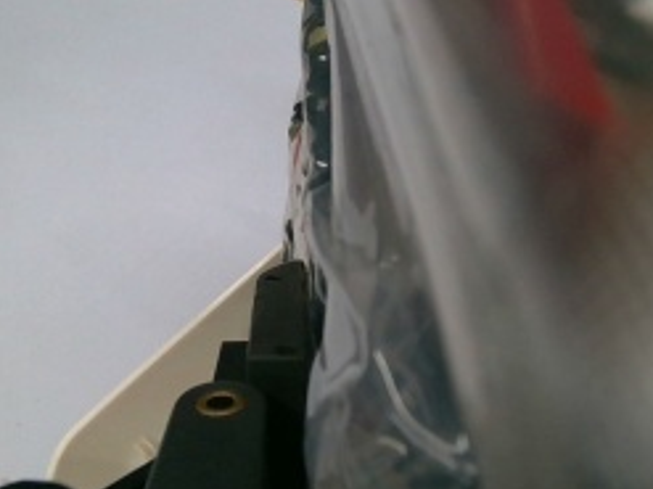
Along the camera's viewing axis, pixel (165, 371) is 228 mm out.
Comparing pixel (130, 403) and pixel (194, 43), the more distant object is pixel (194, 43).
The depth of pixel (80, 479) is 213 mm.
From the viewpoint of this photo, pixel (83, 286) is 310 mm away.
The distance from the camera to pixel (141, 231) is 334 mm.
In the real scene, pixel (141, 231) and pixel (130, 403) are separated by 137 mm, point to point.
